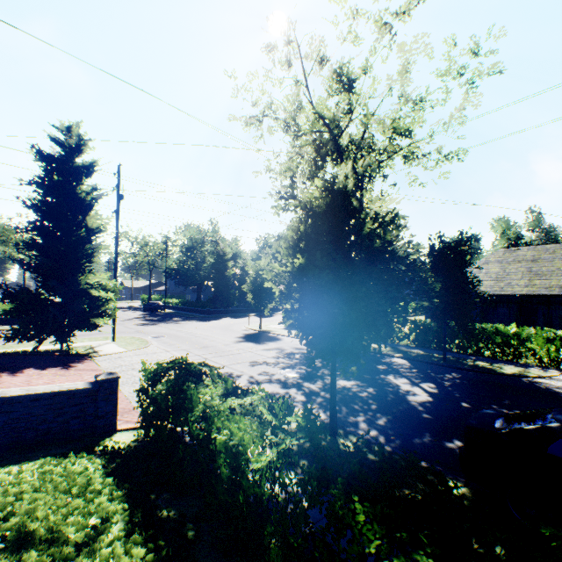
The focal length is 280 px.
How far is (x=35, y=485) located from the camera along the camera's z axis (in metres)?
4.21

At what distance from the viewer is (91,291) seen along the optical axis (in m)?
14.9

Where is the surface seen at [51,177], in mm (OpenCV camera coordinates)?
(-11753, -5281, 14383)

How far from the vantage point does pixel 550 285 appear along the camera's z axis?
2088 centimetres

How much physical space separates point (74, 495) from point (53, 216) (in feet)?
48.0

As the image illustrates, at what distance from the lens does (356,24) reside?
620 inches

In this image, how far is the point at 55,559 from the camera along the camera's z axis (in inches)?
111

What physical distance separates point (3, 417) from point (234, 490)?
16.1ft

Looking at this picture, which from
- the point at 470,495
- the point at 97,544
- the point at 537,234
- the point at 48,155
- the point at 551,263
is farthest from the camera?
the point at 537,234

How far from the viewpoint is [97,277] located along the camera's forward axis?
15234 mm

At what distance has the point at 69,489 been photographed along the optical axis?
13.6 ft

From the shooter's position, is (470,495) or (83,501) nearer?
(83,501)

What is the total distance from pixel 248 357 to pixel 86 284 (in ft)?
32.0

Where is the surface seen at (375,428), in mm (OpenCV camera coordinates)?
(2411, 3778, 7176)

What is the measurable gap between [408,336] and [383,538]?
685 inches

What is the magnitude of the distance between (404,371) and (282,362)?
5532 millimetres

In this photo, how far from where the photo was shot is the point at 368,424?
7.41m

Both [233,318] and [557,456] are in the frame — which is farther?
[233,318]

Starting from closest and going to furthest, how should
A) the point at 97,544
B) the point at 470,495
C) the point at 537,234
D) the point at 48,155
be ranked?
the point at 97,544
the point at 470,495
the point at 48,155
the point at 537,234

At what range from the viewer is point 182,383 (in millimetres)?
5492

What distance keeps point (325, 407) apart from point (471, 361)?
389 inches

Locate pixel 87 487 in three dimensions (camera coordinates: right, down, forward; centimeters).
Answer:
(-291, 310, 422)

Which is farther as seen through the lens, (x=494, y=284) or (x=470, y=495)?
(x=494, y=284)
